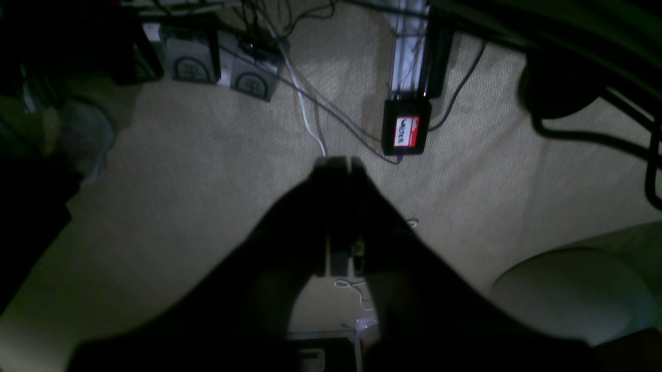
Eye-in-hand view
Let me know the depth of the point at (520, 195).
38.1 cm.
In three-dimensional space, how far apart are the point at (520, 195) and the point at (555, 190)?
4.6 cm.
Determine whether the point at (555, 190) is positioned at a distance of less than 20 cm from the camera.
Nope.
